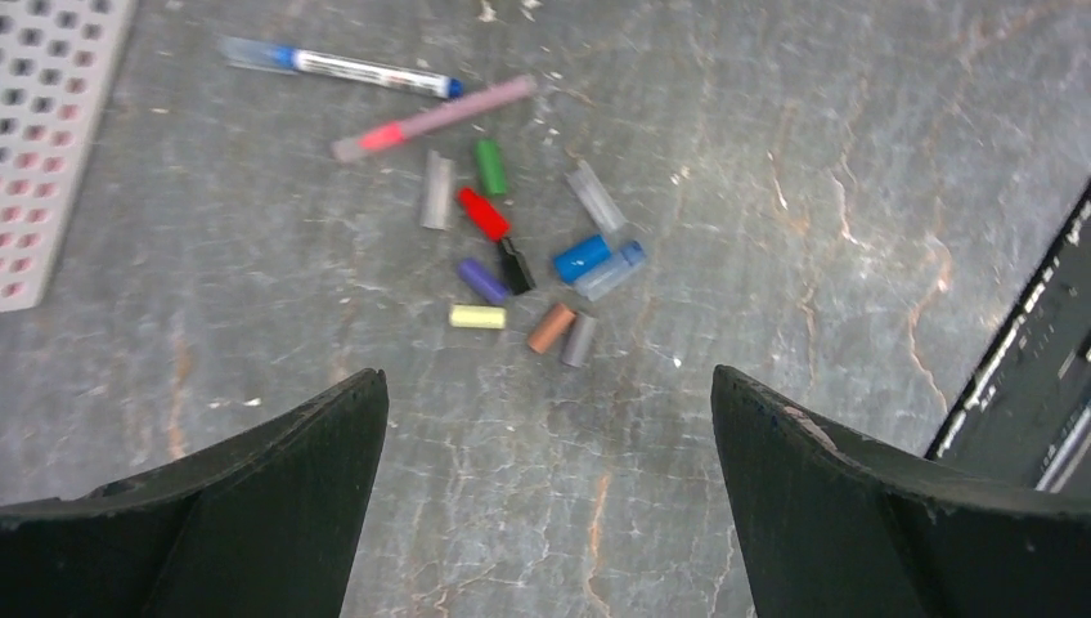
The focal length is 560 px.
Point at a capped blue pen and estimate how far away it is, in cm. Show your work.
Position in the image: (342, 67)
Edge pixels: (222, 49), (465, 88)
Span in the image = sqrt((465 - 222)**2 + (88 - 49)**2) = 246 px
Real span ~ 14.3 cm
Depth = focal length * real span / span in the image = 560 * 14.3 / 246 = 32.6 cm
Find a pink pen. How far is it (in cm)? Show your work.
Position in the image: (432, 117)
Edge pixels: (334, 155), (535, 82)
Span in the image = sqrt((535 - 334)**2 + (155 - 82)**2) = 214 px
Real span ~ 12.0 cm
Depth = focal length * real span / span in the image = 560 * 12.0 / 214 = 31.4 cm
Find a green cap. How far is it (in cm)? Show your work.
Position in the image: (489, 168)
Edge pixels: (484, 138), (495, 196)
Span in the image = sqrt((495 - 484)**2 + (196 - 138)**2) = 59 px
Real span ~ 3.3 cm
Depth = focal length * real span / span in the image = 560 * 3.3 / 59 = 31.3 cm
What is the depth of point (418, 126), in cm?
30.8
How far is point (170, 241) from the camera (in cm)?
32.6
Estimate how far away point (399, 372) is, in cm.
33.2
